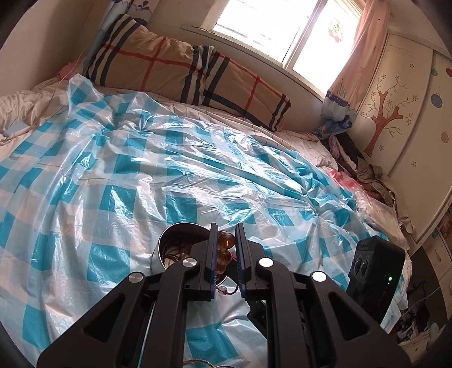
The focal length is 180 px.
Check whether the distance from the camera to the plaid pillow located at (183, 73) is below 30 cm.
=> No
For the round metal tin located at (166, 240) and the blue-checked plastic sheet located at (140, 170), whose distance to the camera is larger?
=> blue-checked plastic sheet
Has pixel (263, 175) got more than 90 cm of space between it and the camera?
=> No
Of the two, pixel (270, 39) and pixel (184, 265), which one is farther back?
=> pixel (270, 39)
